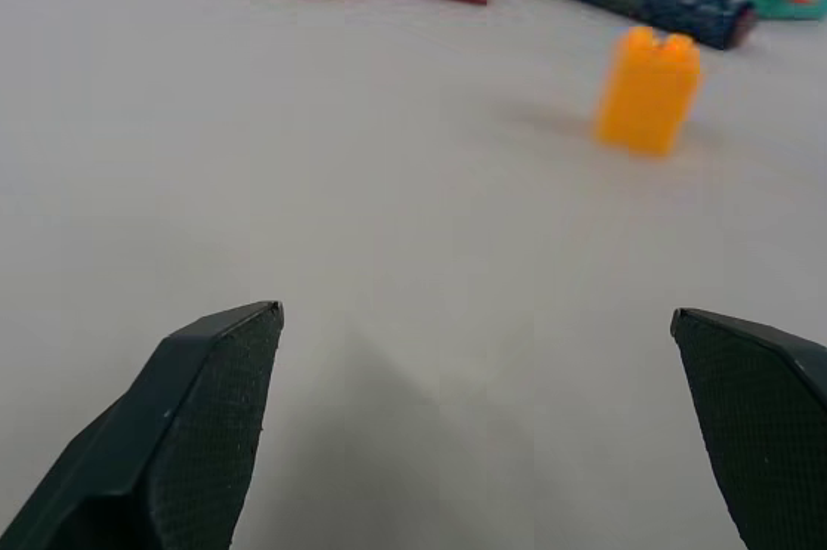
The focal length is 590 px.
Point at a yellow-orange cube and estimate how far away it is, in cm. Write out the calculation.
Position in the image: (648, 90)
Opposite edges: (632, 151), (666, 36)
Span in the image = √((666 − 632)² + (151 − 36)²) = 120 px
Actual span ≈ 4.6 cm
Depth = focal length × actual span ÷ span in the image = 590 × 4.6 ÷ 120 = 22.6 cm
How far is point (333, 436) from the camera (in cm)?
10.9
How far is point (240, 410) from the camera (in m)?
0.079
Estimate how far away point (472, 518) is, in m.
0.101
